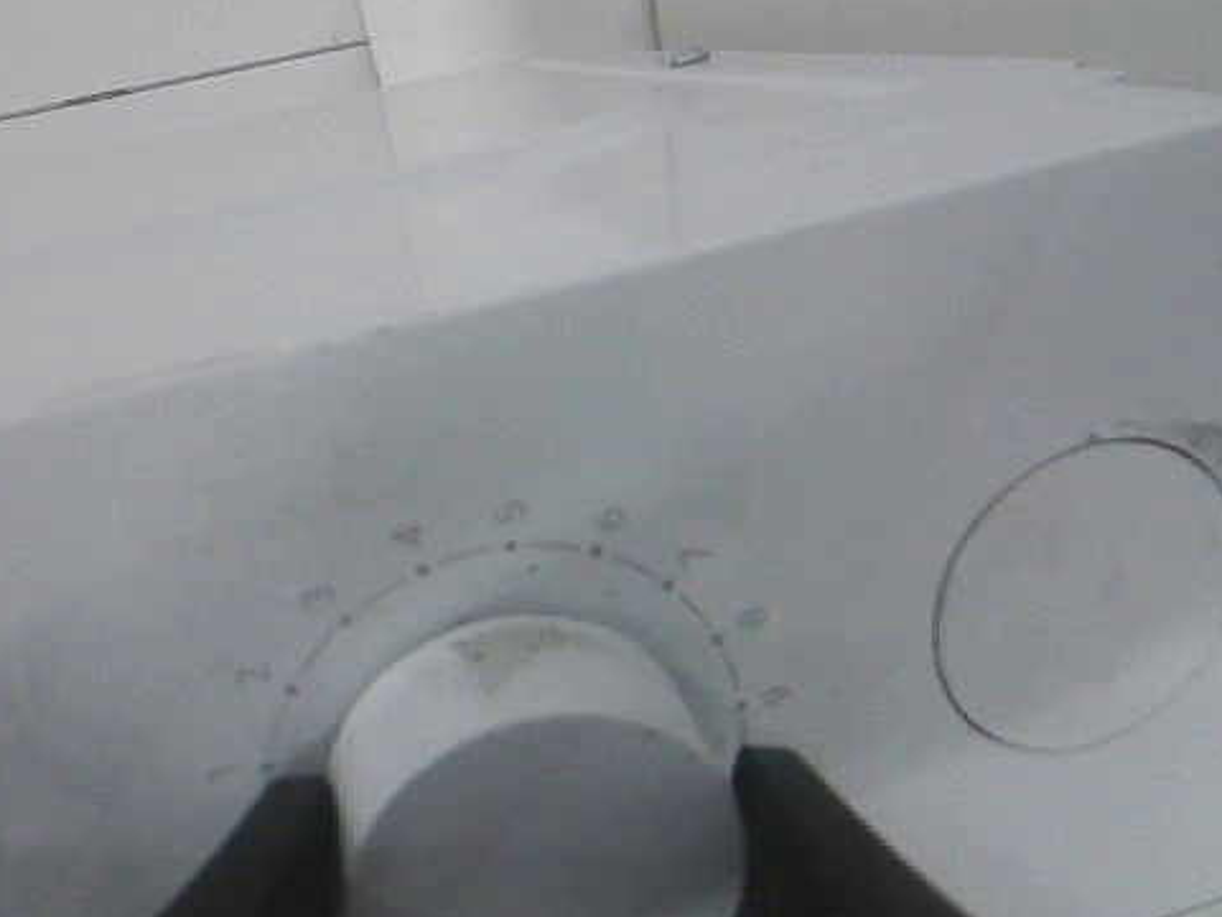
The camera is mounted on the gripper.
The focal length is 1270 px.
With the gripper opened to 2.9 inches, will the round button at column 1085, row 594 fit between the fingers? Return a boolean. True
